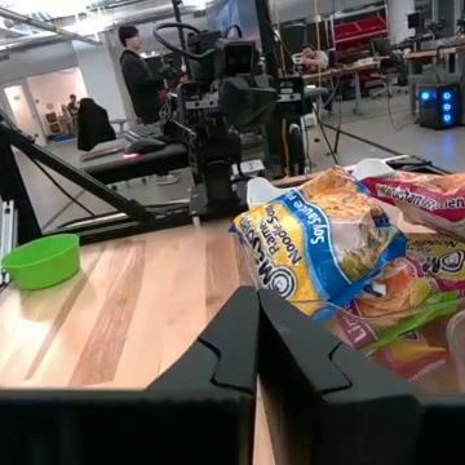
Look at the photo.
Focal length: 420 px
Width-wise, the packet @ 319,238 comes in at ten centimetres.
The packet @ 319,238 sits twenty-eight centimetres from the camera.
